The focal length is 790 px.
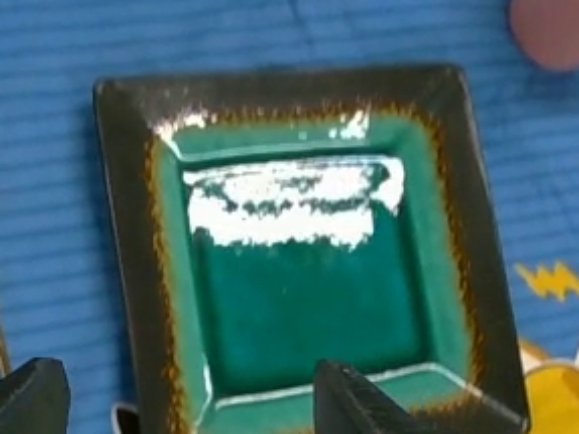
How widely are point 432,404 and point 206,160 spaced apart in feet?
0.56

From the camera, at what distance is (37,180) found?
38.0 cm

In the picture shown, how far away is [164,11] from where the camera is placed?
420 mm

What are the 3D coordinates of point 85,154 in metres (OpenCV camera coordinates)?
(-0.102, -0.031, 0.391)

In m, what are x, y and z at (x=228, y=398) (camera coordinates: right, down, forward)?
(-0.030, 0.089, 0.380)

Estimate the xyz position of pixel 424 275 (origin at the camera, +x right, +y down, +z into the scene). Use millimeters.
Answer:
(72, 32, 431)

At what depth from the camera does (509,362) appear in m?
0.43

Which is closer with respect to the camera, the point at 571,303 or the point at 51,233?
the point at 51,233

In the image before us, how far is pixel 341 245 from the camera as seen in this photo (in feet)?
1.38

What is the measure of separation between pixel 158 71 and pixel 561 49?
0.766 feet

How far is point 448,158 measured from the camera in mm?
446

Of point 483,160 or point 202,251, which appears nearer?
point 202,251

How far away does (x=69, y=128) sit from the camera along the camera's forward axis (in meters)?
0.39

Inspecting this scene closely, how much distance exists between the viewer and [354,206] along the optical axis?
1.403 ft

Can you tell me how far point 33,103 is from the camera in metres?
0.39

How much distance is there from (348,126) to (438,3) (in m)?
0.10

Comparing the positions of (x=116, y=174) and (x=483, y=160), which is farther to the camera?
(x=483, y=160)

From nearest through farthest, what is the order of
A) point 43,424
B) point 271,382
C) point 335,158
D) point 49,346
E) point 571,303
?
point 43,424, point 49,346, point 271,382, point 335,158, point 571,303

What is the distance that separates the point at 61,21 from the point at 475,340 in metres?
0.27

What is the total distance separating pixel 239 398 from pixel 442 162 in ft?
0.56

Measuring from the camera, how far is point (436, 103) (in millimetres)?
448

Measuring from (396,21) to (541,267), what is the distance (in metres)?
0.16

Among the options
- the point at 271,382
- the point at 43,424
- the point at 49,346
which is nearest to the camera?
the point at 43,424
